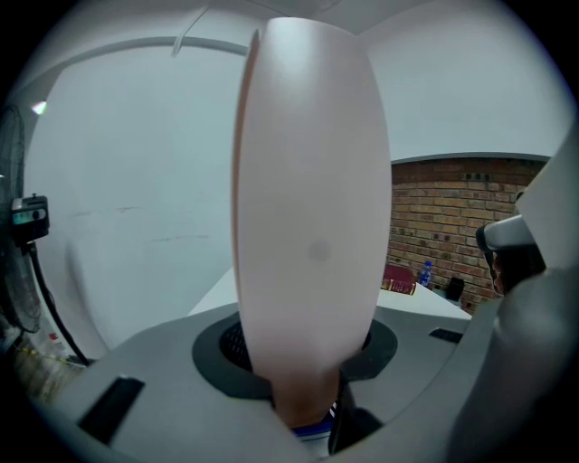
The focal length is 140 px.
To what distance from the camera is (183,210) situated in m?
0.519

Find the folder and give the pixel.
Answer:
(311, 226)

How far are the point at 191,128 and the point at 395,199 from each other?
4.521 ft

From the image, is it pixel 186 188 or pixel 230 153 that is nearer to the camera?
pixel 186 188

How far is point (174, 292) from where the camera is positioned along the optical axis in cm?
51.7

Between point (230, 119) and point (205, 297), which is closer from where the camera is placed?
point (205, 297)

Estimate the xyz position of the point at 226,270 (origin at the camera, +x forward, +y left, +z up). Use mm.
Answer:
(652, 328, -206)

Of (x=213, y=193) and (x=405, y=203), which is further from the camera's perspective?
(x=405, y=203)

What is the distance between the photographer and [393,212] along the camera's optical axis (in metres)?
0.920

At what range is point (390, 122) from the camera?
696 mm

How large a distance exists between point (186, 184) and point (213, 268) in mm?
416

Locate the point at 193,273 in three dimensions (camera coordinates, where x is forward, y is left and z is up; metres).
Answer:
(0.566, 0.471, -0.207)

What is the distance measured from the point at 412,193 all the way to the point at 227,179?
1.207 meters

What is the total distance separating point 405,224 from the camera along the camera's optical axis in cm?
84.8

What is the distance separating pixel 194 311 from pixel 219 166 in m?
0.602

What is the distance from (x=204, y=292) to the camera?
0.598m

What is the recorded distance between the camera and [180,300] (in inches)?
20.98

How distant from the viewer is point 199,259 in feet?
1.895
